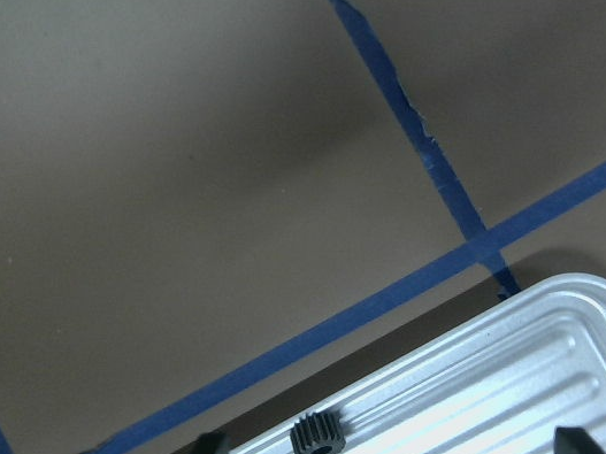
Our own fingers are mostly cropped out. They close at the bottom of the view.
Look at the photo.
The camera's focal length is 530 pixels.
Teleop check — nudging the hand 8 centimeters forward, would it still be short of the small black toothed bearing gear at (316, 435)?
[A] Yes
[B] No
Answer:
B
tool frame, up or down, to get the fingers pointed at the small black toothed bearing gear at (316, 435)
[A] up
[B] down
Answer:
B
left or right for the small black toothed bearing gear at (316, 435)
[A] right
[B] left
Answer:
B
